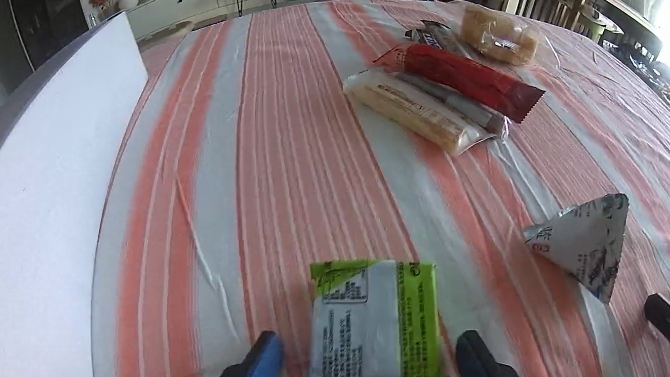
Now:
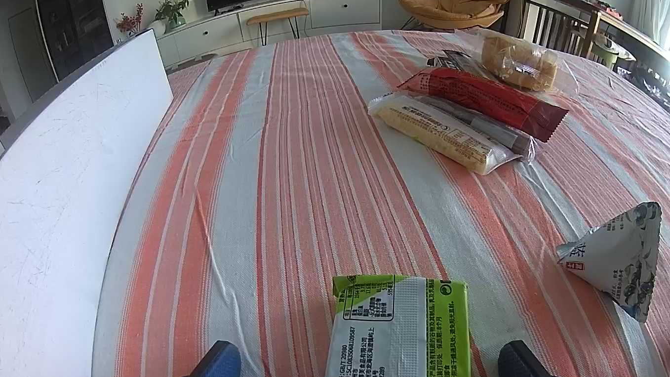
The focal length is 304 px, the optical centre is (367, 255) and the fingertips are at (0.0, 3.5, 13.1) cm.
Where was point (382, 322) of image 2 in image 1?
[357, 304]
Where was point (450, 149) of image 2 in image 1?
[423, 129]
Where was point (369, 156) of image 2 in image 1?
[344, 136]
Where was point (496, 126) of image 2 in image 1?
[471, 105]
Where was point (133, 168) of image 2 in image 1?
[113, 155]
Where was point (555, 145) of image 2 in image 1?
[531, 123]
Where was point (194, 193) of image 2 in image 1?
[174, 179]
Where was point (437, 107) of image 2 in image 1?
[412, 84]
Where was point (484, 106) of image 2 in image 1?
[459, 85]
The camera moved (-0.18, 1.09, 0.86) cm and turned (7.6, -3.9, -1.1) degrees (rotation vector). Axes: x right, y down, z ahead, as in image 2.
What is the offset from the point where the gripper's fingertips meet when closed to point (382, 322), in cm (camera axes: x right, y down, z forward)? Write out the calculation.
Same point in image 1: (357, 304)
Lens distortion: small
Corrected for the turn = (357, 304) rotated by (-7.6, 3.9, 1.1) degrees = (376, 347)
Disparity in y = 347 - 322 = 25 px
Pixels from centre = 347 - 255 = 92 px
Depth = (focal length * move down - pixels from centre * move ahead) / disparity = (304 * 1.09 - 92 * 0.86) / 25 = (331.36 - 79.12) / 25 = 252.24 / 25 = 10.1 cm
Right of the camera = (x - centre x) * depth / focal length = (382 - 367) * 10.1 / 304 = 0.5 cm
Down from the camera = (y - centre y) * depth / focal length = (322 - 255) * 10.1 / 304 = 2.2 cm
From the fingertips = (right, down, depth) - fingertips = (0.5, 2.2, 10.1) - (0.0, 3.5, 13.1) = (0.5, -1.3, -3.0) cm
Would closing now pinch that exact spot? no
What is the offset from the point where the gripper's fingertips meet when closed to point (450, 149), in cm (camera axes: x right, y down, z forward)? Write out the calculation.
Same point in image 1: (423, 129)
Lens distortion: too large to triangulate
Depth ~ 17.4 cm
Right of the camera ~ 5.1 cm
Down from the camera ~ -6.5 cm
From the fingertips = (right, down, depth) - fingertips = (5.1, -6.5, 17.4) - (0.0, 3.5, 13.1) = (5.1, -10.0, 4.3) cm
Would closing now pinch that exact spot? no
